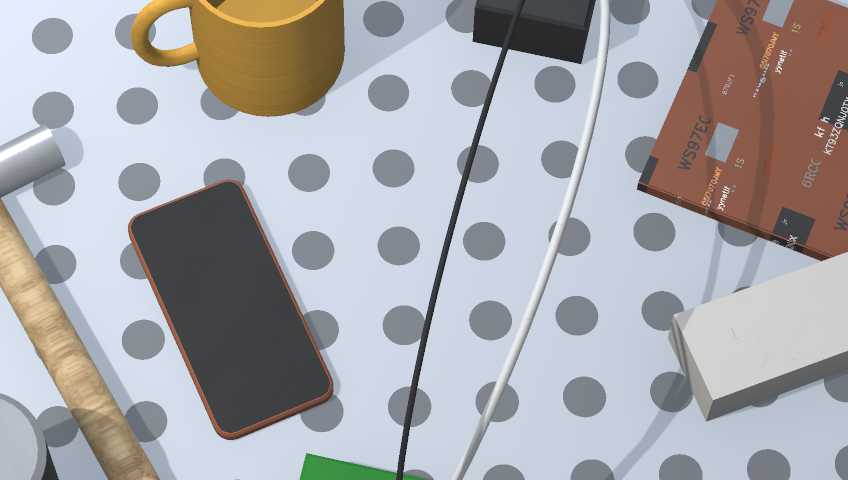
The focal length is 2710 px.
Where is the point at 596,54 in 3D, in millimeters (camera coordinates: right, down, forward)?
(103, -111, 1622)

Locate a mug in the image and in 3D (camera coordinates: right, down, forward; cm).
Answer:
(255, 51), at (-9.5, -10.6, 152.6)

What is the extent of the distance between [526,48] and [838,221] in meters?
0.21

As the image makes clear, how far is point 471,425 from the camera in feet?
5.01

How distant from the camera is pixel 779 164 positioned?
1.58 metres

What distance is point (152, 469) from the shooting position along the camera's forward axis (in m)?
1.49

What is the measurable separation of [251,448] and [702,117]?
33.1 cm

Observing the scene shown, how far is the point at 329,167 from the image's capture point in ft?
5.21

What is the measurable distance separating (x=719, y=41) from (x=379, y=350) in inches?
11.04

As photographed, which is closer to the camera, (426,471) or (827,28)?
(426,471)

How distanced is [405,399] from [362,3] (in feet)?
0.84

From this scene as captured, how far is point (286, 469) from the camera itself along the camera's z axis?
1514 mm

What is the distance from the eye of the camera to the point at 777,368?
1.50 metres

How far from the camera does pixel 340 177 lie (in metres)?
1.59

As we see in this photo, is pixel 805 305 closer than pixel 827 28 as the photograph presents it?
Yes

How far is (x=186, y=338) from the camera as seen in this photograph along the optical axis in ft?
5.04

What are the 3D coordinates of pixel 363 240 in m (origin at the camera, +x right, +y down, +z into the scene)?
(-0.035, 0.000, 1.571)
